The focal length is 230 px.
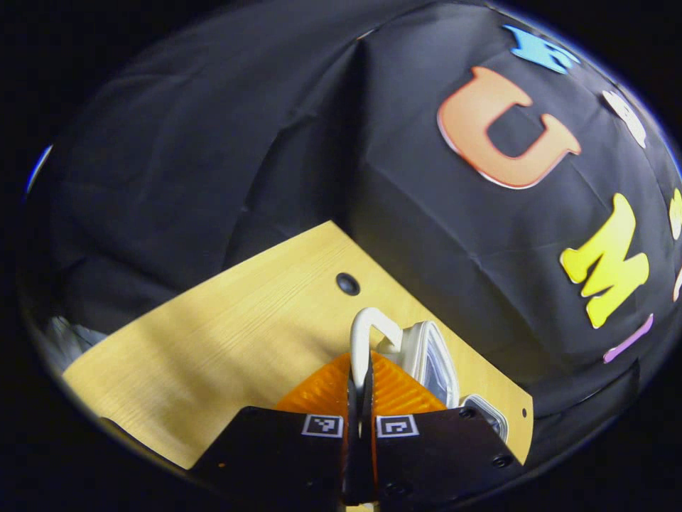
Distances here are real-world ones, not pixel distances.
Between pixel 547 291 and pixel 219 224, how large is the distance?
2.530 ft

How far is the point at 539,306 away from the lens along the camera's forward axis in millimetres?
357

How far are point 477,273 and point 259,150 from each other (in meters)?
0.52

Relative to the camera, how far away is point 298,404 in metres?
0.07

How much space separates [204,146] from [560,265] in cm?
74.4

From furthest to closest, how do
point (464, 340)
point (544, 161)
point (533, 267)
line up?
1. point (464, 340)
2. point (533, 267)
3. point (544, 161)

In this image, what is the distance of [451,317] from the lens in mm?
471

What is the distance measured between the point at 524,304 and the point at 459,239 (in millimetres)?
247

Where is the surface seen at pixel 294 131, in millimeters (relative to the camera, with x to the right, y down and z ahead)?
(-99, -276, 375)

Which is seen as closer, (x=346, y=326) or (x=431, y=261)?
(x=346, y=326)

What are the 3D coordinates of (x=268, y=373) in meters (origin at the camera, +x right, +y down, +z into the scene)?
(-0.073, 0.126, 0.180)

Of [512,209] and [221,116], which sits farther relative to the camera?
[512,209]

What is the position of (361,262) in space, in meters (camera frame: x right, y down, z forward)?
(0.040, 0.013, 0.426)

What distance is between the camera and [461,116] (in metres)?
0.28

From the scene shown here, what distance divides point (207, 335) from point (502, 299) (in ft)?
1.75

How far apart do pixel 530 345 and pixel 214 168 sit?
88.2 centimetres

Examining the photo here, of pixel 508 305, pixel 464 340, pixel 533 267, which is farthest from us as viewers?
pixel 464 340

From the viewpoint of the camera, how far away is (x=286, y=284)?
0.28 meters

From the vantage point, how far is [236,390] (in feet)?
0.48

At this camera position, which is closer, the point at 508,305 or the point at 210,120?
the point at 210,120

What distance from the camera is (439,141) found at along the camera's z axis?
32.5cm

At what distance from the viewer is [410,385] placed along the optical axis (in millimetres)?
85

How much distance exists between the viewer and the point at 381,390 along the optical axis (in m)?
0.08
